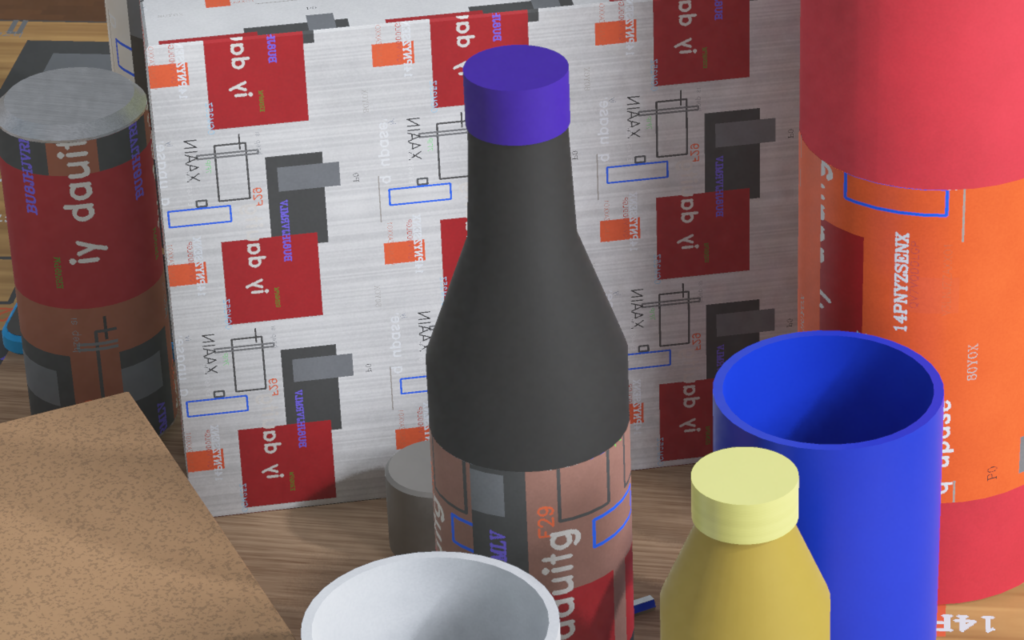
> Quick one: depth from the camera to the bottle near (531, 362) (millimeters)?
974
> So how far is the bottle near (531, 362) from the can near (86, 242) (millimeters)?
252
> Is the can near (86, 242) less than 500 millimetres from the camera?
nope
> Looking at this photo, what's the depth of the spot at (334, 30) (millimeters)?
1098
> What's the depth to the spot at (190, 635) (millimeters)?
1024
